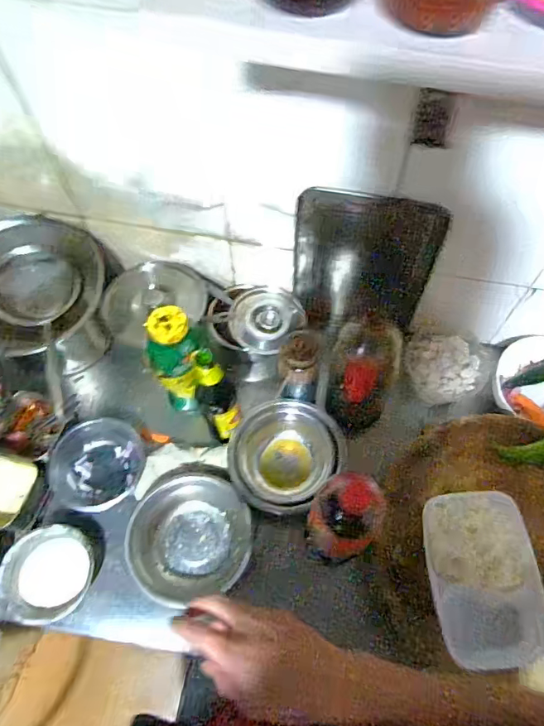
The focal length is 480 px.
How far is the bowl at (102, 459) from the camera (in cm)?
79.3
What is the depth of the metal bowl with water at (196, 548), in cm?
74.5
